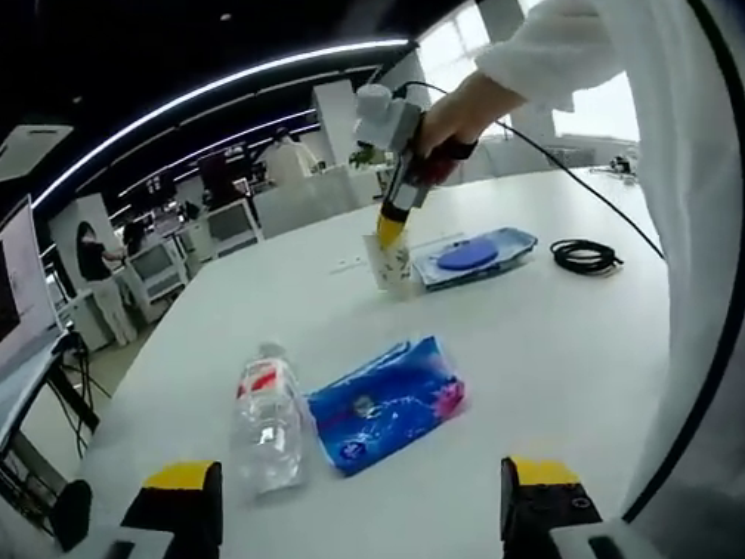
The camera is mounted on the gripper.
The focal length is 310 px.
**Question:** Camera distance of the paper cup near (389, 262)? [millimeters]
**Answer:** 418mm.

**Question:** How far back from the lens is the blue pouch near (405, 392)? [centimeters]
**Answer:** 26.9cm.

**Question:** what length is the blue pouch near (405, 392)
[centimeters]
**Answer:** 12.7cm.

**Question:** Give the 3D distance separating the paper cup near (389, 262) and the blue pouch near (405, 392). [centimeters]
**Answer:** 20.8cm.

